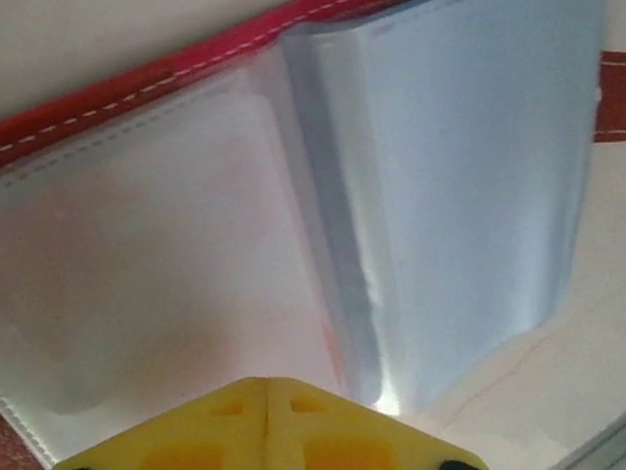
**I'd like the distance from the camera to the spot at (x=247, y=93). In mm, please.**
Roughly 91mm from the viewpoint.

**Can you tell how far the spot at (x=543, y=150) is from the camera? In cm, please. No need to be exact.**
12cm from the camera.

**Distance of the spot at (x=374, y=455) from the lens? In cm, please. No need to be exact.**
Somewhere near 7cm.

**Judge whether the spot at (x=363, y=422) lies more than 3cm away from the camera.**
Yep.

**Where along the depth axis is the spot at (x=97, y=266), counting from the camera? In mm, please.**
I'd estimate 89mm.

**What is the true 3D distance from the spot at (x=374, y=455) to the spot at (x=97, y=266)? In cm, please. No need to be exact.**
About 5cm.

